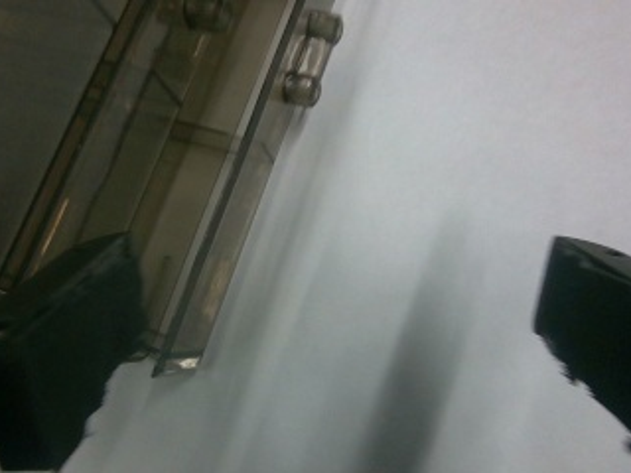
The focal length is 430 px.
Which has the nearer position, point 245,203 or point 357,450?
point 357,450

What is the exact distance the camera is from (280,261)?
0.501 ft

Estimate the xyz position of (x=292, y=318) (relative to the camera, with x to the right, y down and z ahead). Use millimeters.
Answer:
(-8, 28, 148)

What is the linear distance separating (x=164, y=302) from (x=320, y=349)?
0.194 ft

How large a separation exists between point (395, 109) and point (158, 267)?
0.346 feet

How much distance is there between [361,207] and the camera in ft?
0.501

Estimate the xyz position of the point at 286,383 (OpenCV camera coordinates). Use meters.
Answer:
(-0.010, 0.049, 0.143)

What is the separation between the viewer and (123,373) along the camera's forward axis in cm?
15.2

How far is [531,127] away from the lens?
15.1 cm

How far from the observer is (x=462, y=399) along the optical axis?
135 mm

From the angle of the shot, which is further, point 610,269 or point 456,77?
point 456,77

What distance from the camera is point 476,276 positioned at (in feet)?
0.467

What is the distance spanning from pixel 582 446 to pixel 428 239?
7.5 centimetres

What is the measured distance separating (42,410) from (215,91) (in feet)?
0.455

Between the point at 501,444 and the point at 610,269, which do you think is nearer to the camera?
the point at 610,269

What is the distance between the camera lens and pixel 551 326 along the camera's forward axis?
0.089 meters

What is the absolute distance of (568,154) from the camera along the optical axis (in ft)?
0.482

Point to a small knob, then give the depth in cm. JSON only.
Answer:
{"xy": [310, 58], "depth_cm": 16.4}
